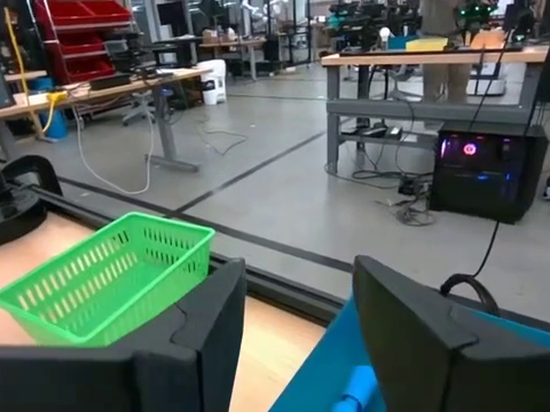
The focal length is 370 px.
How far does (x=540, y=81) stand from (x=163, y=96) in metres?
2.44

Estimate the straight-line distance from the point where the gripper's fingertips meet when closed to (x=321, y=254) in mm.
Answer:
1752

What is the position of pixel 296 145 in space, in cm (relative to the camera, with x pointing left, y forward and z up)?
(-18.8, 339.6, 54.9)

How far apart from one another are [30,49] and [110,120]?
1.19 m

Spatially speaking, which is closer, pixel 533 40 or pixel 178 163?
pixel 533 40

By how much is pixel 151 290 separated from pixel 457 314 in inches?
9.52

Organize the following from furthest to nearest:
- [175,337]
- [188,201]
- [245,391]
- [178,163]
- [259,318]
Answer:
[178,163] → [188,201] → [259,318] → [245,391] → [175,337]

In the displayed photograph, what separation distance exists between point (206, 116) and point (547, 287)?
4.02 meters

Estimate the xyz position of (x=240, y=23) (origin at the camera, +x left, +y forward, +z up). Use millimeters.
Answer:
(565, 5846, 2906)

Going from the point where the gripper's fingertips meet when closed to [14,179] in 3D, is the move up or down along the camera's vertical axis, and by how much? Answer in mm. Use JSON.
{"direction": "up", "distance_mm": 65}

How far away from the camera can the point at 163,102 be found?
9.423 feet

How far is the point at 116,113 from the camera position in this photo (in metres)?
5.10

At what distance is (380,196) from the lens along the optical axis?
2383 mm

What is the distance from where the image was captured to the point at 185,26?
525.7 cm

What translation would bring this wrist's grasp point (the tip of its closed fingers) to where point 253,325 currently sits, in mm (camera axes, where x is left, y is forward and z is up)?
(24, 199, -81)

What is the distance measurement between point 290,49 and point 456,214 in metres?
4.92

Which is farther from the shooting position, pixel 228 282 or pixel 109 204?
pixel 109 204

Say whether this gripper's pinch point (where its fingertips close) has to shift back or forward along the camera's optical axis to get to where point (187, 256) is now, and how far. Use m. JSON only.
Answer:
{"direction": "forward", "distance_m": 0.197}

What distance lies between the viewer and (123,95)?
7.944ft

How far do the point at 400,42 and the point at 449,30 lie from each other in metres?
0.37

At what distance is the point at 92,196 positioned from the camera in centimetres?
267.2

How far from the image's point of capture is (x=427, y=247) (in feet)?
6.05

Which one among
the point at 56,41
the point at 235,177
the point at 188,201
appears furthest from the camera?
the point at 56,41

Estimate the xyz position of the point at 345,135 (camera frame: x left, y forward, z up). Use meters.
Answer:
(-0.517, 2.765, 0.522)

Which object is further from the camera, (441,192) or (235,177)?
(235,177)

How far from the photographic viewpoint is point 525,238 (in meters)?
1.86

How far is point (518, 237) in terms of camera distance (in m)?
1.87
